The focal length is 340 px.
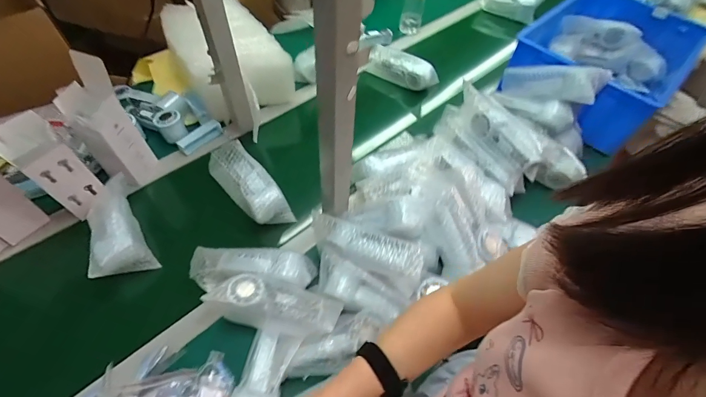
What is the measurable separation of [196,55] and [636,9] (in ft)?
3.604

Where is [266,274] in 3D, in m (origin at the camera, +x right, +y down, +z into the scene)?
(-0.142, 0.125, 0.565)

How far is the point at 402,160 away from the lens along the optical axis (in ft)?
2.413

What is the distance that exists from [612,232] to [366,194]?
0.461 meters

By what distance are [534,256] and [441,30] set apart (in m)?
0.993

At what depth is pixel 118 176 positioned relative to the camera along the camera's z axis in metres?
0.674

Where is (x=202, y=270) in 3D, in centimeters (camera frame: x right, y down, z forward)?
(-24.7, 11.8, 56.4)

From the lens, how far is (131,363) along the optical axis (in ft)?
1.705

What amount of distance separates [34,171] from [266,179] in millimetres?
362

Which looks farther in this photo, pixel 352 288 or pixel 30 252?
pixel 30 252

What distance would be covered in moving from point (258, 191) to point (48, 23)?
69.0cm

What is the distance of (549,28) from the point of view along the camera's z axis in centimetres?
86.8

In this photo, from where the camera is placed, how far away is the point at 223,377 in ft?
1.708

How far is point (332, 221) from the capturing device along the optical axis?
0.608m

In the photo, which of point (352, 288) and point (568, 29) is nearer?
point (352, 288)

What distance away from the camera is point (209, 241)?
0.921m

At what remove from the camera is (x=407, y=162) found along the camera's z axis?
0.731 meters

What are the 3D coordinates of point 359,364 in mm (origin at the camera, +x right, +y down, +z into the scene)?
(7, 179, 371)

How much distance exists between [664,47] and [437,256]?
0.897m

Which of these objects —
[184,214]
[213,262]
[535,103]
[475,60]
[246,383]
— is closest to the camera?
[246,383]

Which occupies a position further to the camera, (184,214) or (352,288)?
(184,214)

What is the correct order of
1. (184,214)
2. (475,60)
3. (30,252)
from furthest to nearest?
(475,60) → (184,214) → (30,252)

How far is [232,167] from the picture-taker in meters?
0.702
